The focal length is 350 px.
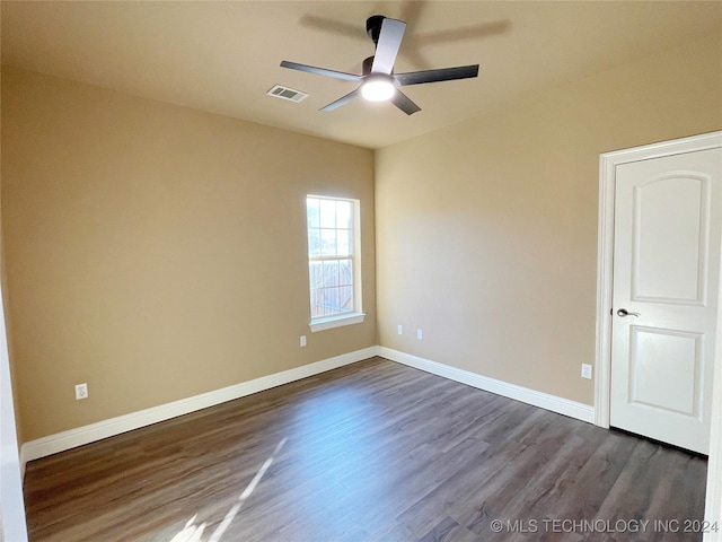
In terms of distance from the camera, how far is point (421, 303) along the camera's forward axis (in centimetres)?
414

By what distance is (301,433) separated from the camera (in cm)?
279

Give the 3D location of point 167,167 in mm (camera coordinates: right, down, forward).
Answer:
(-1684, -898, 3025)

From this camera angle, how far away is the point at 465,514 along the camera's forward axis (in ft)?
6.32

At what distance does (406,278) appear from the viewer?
14.1ft

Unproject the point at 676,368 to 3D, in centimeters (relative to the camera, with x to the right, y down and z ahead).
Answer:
(223, 69, 246)

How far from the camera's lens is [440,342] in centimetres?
396

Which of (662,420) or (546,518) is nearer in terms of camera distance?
(546,518)

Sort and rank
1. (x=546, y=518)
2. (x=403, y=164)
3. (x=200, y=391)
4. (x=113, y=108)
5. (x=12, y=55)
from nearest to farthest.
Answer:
(x=546, y=518) → (x=12, y=55) → (x=113, y=108) → (x=200, y=391) → (x=403, y=164)

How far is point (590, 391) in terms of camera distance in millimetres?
2850

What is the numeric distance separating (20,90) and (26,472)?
2609 millimetres

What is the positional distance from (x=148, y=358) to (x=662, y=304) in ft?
13.2

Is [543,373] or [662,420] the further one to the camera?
[543,373]

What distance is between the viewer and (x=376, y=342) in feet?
15.6

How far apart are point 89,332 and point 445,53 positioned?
332cm

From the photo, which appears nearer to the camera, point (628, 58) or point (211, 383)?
point (628, 58)

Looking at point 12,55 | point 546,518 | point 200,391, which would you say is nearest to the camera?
point 546,518

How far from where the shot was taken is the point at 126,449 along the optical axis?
8.57 ft

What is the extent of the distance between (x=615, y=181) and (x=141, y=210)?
12.4 feet

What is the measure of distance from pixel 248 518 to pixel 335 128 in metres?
3.42

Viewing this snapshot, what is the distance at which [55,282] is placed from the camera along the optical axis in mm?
2557

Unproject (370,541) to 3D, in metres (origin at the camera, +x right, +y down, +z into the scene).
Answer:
(0.05, 1.37, 1.76)

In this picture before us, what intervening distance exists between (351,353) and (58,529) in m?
3.00
